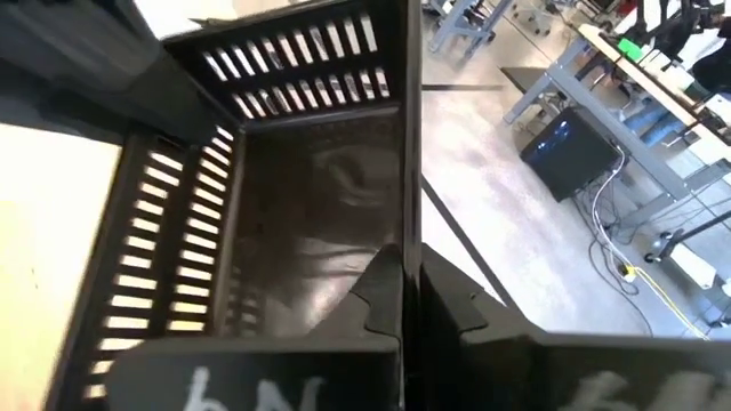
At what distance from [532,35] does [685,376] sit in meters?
6.351

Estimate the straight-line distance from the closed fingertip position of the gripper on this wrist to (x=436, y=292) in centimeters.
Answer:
3.3

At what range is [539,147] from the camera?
313.7 centimetres

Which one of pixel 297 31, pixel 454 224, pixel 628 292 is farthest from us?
pixel 628 292

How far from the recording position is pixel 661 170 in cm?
289.3

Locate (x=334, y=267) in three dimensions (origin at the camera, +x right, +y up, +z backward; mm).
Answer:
(-14, -28, -167)

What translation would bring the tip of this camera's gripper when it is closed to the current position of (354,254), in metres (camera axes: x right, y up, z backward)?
(-0.016, -0.003, -0.058)

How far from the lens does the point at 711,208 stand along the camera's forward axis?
136.89 inches

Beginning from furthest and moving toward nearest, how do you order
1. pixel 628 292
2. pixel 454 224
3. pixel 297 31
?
1. pixel 628 292
2. pixel 454 224
3. pixel 297 31

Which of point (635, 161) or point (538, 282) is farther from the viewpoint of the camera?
point (635, 161)

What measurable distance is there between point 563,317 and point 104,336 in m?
2.512

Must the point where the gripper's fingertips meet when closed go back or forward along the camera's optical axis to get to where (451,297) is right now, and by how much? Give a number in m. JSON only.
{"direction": "back", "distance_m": 0.035}

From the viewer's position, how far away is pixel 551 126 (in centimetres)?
305.4

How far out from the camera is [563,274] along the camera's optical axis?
247.0 cm

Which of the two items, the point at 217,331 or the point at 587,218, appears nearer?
the point at 217,331

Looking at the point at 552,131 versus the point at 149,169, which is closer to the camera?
the point at 149,169

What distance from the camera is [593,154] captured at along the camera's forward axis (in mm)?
2843

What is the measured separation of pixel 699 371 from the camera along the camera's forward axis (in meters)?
0.034

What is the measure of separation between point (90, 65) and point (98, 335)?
100 mm

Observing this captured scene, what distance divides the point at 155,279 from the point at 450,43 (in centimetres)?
450.2

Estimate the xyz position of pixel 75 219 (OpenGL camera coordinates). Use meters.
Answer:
(-0.297, -0.014, -0.373)

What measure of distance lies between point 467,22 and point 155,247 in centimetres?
470.9

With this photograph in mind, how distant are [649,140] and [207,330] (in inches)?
148.67

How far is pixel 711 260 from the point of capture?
3.394 meters

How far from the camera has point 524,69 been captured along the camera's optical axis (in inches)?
181.04

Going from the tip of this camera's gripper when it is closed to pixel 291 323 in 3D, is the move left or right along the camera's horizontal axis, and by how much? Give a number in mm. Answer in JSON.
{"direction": "left", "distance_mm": 43}

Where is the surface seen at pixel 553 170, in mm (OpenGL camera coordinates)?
(1571, 299, -3073)
